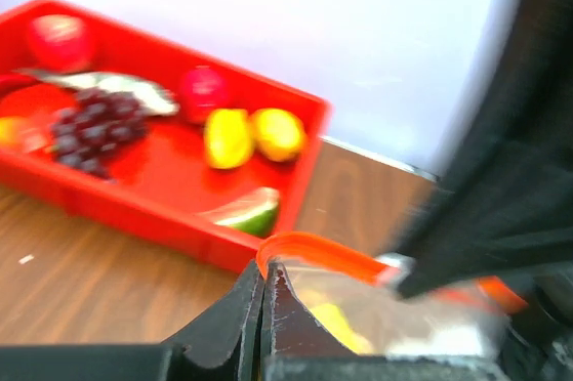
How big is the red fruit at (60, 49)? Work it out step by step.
Physical size ≈ 7.5 cm
Edges: (60, 14), (60, 72)
Size in the image = 72 − 14 = 58 px
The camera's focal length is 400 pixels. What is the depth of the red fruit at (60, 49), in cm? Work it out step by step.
Distance = focal length × physical size ÷ size in the image = 400 × 7.5 ÷ 58 = 51.7 cm
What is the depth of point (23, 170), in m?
0.383
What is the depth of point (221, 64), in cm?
55.1
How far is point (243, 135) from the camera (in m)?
0.513
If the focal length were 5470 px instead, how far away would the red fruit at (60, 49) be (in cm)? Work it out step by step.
Distance = focal length × physical size ÷ size in the image = 5470 × 7.5 ÷ 58 = 707.3 cm
